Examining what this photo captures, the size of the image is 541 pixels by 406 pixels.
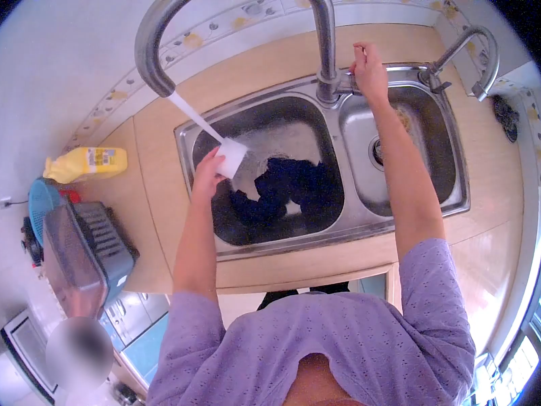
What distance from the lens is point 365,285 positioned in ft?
3.131

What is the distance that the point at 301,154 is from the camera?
58.9 centimetres

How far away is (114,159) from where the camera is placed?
1.535 ft

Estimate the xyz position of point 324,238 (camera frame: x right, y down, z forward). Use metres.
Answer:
(0.121, 0.077, 0.445)

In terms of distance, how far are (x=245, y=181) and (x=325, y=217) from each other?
10.33 inches

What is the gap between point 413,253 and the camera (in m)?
0.213

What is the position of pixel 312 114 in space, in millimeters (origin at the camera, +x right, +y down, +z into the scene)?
(128, -260, 564)

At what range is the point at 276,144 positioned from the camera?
599 millimetres

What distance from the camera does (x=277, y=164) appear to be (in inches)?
23.76

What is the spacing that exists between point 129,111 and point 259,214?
1.729ft

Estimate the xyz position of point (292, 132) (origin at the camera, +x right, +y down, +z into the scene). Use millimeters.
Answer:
(67, -207, 584)

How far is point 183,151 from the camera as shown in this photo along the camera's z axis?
493mm

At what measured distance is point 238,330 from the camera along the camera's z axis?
252 millimetres

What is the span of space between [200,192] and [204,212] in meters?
0.044

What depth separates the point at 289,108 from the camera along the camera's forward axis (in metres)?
0.573
